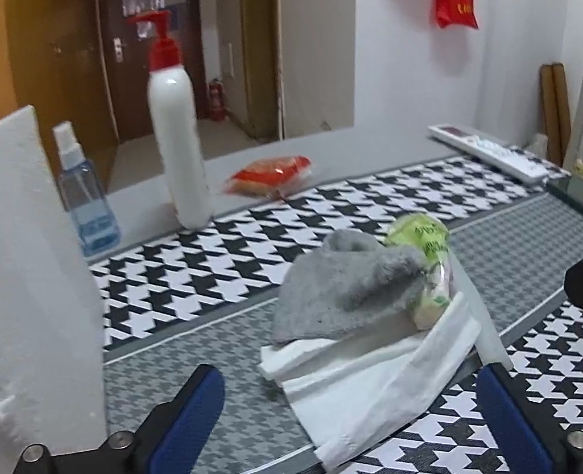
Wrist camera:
Estimate depth: the spot at <116, 237>. Measure in metres.
0.32 m

What's the range from the camera to the spot at <426, 43>? Measure in metres.
1.25 m

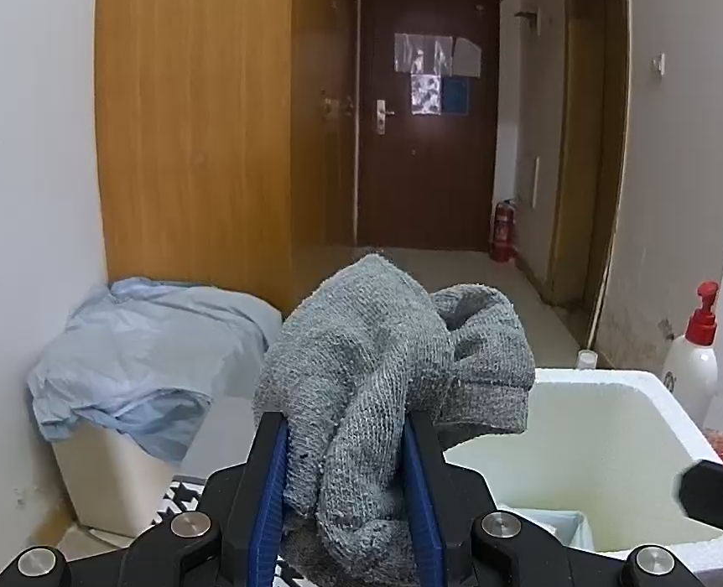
Estimate depth: the spot at <402, 521>. Measure in metres.
0.11 m

What's the range from the camera to the spot at <393, 458>? Measure in metres.
0.11 m

